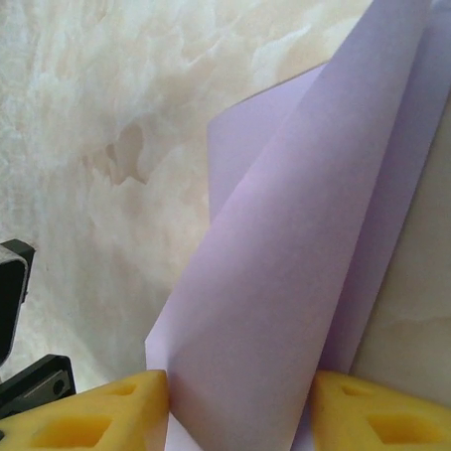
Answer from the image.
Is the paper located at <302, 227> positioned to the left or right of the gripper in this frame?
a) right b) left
a) right

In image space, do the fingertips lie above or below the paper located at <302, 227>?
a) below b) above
a) below

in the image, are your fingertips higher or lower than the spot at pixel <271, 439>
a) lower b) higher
b) higher

